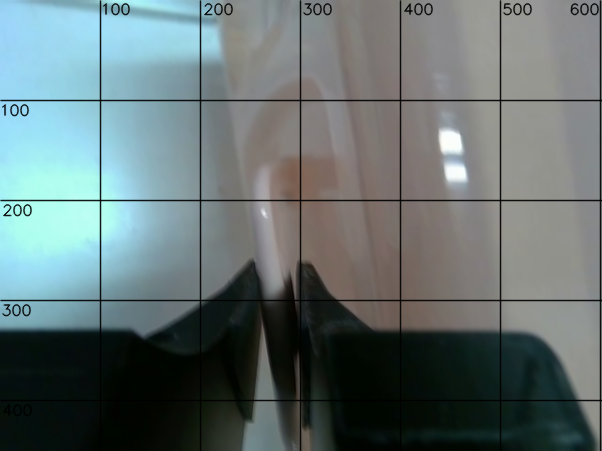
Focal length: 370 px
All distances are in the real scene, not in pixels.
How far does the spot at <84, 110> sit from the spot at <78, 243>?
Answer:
4.3 inches
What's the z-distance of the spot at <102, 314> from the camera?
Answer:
11.9 inches
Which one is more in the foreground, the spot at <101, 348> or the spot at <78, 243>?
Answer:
the spot at <101, 348>
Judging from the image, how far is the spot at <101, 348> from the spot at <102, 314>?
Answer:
12.2 inches
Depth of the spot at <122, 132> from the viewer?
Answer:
12.5 inches
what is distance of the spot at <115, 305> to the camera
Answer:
12.1 inches
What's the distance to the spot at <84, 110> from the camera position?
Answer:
12.0 inches
